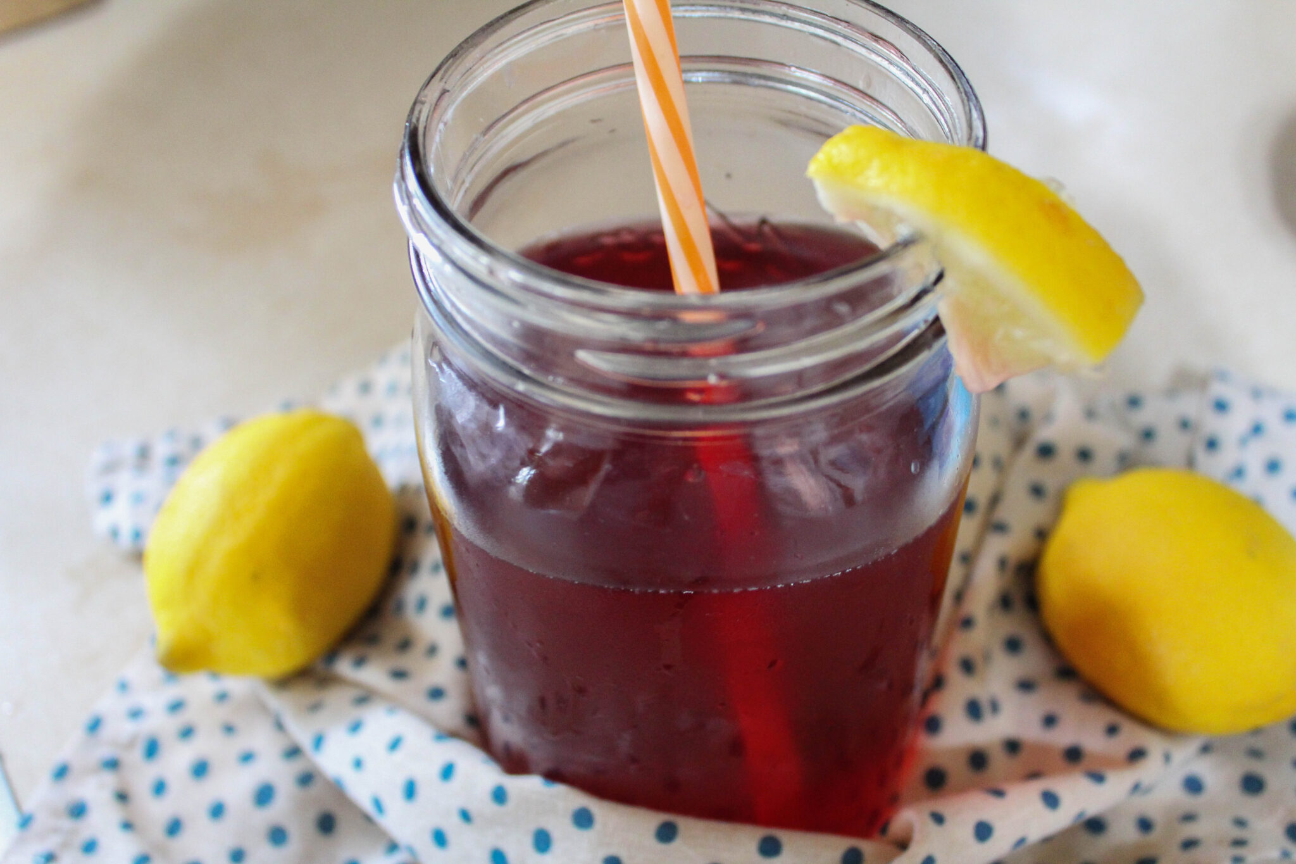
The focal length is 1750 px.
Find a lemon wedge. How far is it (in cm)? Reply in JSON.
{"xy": [986, 250], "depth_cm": 27.5}
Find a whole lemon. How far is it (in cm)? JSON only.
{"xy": [268, 547], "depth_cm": 37.8}
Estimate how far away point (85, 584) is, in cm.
43.8
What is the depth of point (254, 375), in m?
0.499
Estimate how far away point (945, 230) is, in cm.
27.5
